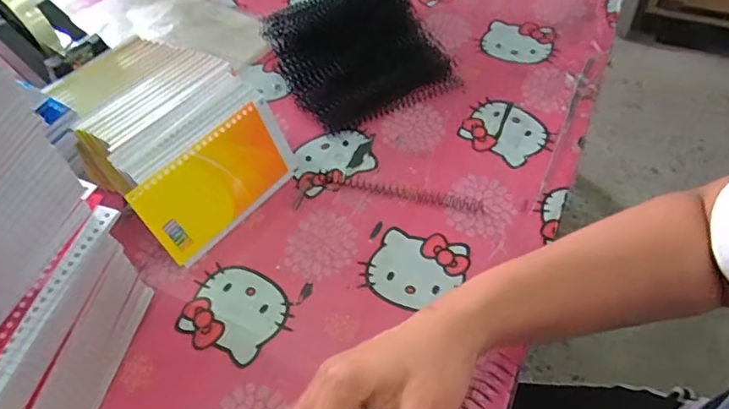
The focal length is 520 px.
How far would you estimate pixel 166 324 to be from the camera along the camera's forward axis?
16.46 inches

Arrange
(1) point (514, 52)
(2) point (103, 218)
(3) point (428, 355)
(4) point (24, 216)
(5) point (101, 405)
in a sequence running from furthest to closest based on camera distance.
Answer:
(1) point (514, 52) > (5) point (101, 405) > (2) point (103, 218) > (4) point (24, 216) > (3) point (428, 355)

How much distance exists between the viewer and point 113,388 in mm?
391

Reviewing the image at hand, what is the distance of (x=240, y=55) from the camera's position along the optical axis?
60.9 centimetres

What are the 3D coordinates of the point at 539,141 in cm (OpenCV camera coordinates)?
(17.0, -6.1, 51.1)

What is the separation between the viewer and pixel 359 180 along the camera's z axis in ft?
1.60

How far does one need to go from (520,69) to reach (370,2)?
178mm

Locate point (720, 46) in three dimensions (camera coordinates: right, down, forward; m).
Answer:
(1.171, -0.519, 1.731)

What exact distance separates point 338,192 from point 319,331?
13.7 centimetres

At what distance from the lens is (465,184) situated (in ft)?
1.58

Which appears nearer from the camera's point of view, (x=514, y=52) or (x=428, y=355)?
(x=428, y=355)

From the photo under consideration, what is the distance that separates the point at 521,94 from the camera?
1.803ft

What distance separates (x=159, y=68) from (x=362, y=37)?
0.20 m

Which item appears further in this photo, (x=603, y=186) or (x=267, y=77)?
(x=603, y=186)

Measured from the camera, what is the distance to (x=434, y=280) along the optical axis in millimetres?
429

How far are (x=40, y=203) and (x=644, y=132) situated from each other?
5.508 ft

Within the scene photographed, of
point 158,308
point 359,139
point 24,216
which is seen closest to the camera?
point 24,216

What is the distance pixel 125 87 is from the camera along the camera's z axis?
481mm

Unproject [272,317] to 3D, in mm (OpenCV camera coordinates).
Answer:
(-73, 90, 417)

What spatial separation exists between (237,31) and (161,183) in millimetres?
279

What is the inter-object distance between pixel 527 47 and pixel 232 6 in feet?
1.22

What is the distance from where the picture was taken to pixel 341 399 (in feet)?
0.82

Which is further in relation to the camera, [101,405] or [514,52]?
[514,52]
